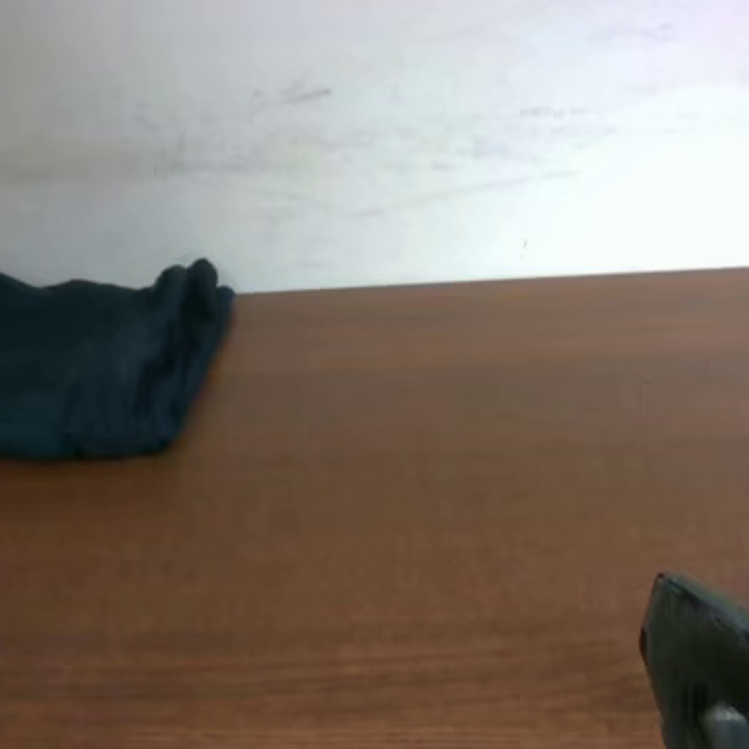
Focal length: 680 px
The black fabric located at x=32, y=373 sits 43.9 centimetres from the gripper's fingertips.
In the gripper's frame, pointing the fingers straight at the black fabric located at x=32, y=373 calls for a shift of 20.8 centimetres left and 13.8 centimetres down.
